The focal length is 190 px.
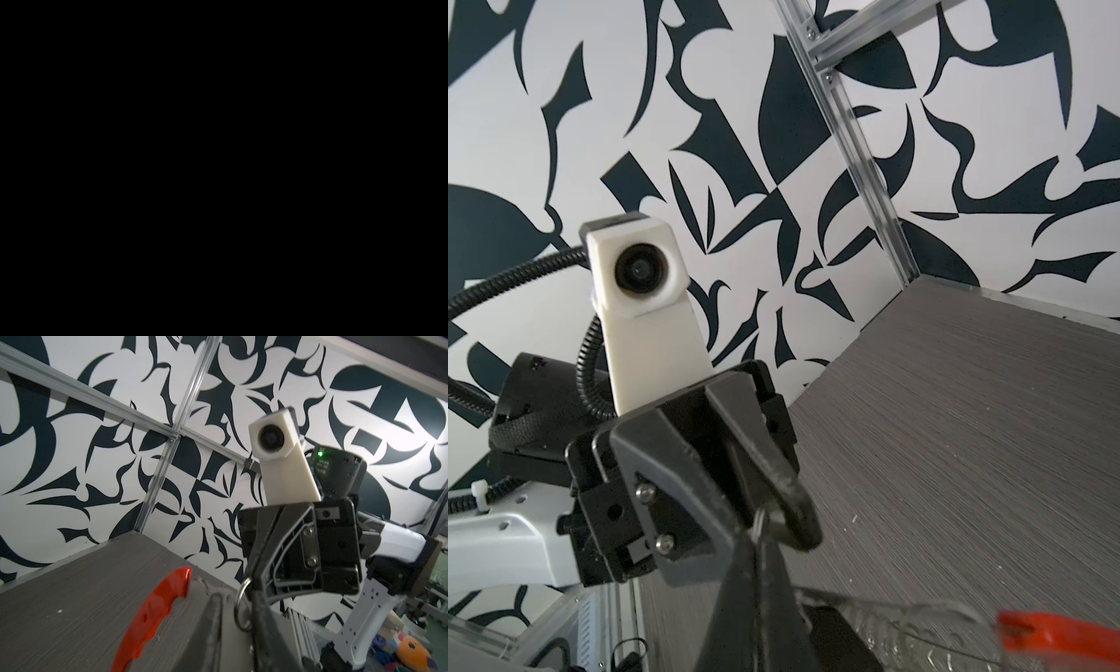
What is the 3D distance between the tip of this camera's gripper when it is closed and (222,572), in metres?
0.781

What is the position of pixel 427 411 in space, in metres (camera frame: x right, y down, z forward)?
(0.738, -0.312, 0.618)

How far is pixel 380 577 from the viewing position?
402 mm

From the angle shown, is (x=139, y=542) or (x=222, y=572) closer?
(x=139, y=542)

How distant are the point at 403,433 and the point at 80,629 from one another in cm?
109.6

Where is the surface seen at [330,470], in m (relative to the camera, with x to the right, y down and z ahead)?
(0.123, -0.036, 0.207)

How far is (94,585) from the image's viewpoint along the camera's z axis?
1.679 ft

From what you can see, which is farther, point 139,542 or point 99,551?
point 139,542

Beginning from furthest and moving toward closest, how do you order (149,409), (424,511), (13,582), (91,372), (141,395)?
(424,511)
(149,409)
(141,395)
(13,582)
(91,372)

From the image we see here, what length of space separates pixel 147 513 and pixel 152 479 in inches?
5.74

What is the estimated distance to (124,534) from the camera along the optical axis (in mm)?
767

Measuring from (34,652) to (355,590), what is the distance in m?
0.504

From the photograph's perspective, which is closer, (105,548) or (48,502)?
(48,502)

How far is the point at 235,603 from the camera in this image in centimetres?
8.3

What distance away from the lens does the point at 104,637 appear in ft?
1.371

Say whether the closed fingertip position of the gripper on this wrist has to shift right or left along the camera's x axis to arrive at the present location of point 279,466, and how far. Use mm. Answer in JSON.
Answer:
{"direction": "right", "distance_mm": 44}

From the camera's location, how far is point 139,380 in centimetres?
52.1

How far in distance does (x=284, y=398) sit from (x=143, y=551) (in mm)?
759

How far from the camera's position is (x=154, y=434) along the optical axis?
0.690 m

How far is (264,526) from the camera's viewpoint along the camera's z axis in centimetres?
13.7

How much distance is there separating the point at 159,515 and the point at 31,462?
0.493 metres

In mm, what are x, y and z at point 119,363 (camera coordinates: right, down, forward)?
(-245, -310, 445)

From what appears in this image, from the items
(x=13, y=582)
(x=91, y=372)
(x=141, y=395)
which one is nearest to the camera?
(x=91, y=372)

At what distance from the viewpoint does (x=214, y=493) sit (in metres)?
0.801

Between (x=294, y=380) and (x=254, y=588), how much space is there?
806mm

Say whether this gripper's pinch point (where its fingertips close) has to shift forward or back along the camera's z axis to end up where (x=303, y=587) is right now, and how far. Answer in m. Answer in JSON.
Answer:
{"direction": "forward", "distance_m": 0.039}

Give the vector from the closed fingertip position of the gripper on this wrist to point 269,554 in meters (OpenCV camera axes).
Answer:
(0.022, -0.020, 0.013)
